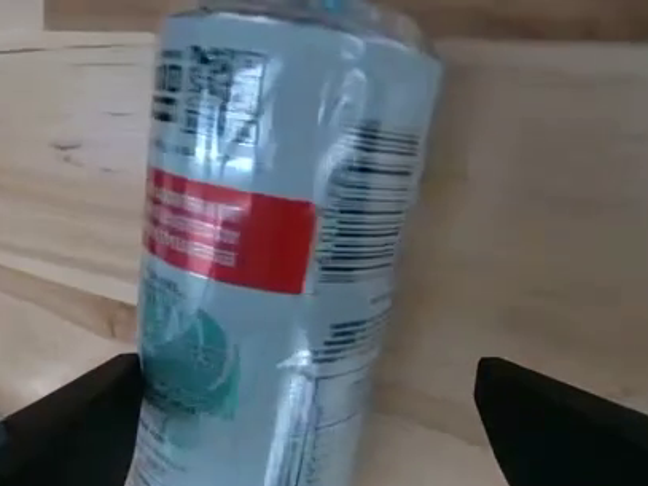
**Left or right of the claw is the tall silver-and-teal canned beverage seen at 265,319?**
Going by the photo, left.

